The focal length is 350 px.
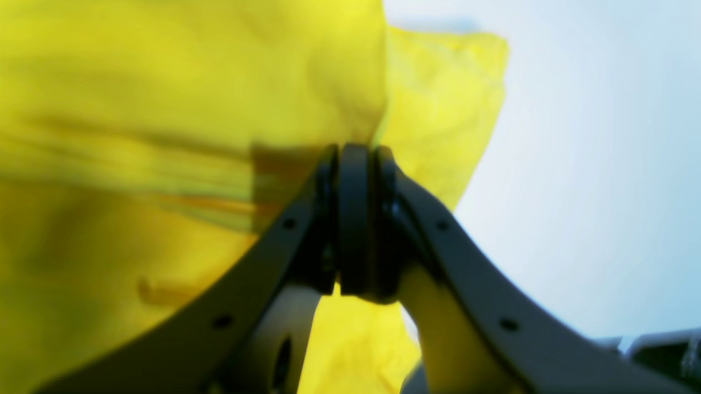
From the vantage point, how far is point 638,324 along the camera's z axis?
0.791 feet

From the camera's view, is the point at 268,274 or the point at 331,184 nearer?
the point at 268,274

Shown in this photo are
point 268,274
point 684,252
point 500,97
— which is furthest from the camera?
point 684,252

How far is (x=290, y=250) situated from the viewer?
7.6 centimetres

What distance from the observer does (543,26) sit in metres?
0.166

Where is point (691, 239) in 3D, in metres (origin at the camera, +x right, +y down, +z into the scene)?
(0.234, 0.029, 0.225)

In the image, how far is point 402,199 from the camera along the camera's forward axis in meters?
0.091

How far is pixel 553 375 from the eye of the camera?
4.7 cm

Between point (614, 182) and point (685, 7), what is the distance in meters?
0.097

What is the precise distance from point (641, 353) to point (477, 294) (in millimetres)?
291

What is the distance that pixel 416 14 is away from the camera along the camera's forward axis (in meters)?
0.155

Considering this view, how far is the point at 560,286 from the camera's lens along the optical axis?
0.717 ft

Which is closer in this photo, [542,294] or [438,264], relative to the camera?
[438,264]

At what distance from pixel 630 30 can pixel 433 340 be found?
199 mm

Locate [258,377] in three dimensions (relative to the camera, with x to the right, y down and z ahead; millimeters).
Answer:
(-16, 31, 61)

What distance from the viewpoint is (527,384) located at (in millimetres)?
45

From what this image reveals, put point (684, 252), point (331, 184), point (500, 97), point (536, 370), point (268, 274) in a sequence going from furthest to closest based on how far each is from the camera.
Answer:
1. point (684, 252)
2. point (500, 97)
3. point (331, 184)
4. point (268, 274)
5. point (536, 370)

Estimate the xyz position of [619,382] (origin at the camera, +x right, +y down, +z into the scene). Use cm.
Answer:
(3.7, 2.6, 4.6)

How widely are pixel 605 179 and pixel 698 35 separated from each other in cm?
9.0

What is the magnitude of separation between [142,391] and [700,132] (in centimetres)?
29.2

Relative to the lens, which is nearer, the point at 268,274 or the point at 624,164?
the point at 268,274

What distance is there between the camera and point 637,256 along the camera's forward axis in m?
0.221
